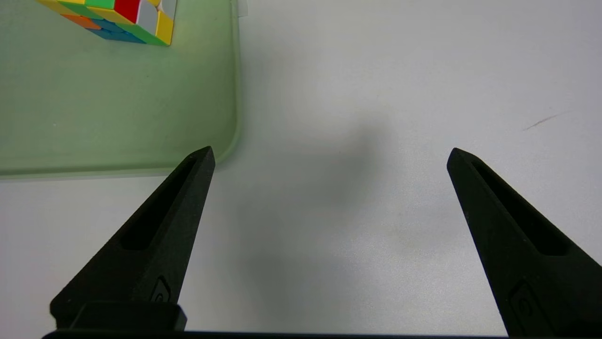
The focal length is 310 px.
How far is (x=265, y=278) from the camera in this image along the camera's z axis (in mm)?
221

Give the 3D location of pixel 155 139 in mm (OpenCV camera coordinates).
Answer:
(-110, -24, 227)

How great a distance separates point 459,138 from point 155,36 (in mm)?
218

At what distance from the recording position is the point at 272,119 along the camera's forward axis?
0.219 metres

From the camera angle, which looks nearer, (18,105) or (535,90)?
(535,90)

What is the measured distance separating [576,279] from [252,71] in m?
0.206

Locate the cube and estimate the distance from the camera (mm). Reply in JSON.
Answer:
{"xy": [127, 19], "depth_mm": 181}

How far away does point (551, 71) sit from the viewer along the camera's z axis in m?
0.198

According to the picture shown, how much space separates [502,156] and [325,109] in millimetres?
123

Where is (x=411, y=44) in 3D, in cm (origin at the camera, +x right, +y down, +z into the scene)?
(7.4, -8.7, 20.8)

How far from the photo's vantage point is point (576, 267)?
0.222 feet

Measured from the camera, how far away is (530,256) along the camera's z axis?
0.233ft

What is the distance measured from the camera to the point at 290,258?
0.718 ft

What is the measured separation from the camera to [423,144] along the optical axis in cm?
20.8

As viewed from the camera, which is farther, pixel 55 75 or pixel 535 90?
pixel 55 75

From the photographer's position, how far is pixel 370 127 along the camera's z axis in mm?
212

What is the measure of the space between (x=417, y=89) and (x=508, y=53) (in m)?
0.063

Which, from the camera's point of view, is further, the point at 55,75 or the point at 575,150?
the point at 55,75
